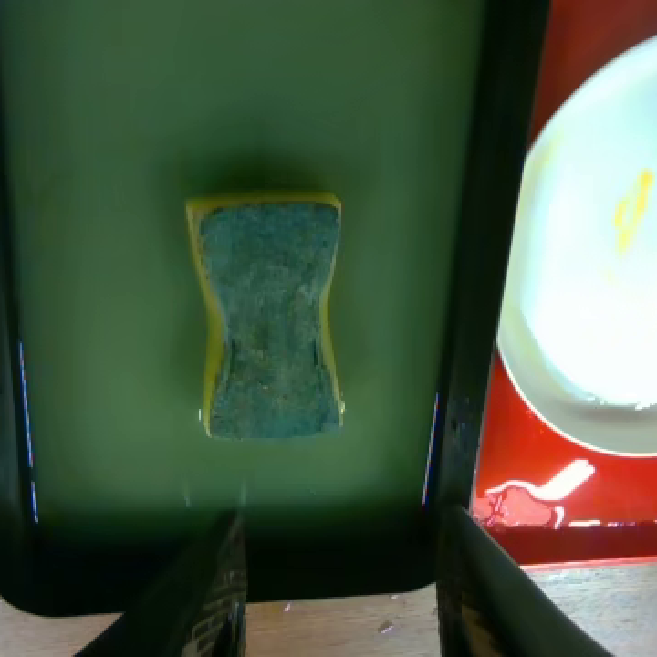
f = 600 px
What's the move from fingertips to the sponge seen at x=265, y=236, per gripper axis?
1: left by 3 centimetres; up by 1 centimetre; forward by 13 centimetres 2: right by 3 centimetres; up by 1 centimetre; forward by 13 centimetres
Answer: 1: left by 3 centimetres; up by 1 centimetre; forward by 13 centimetres
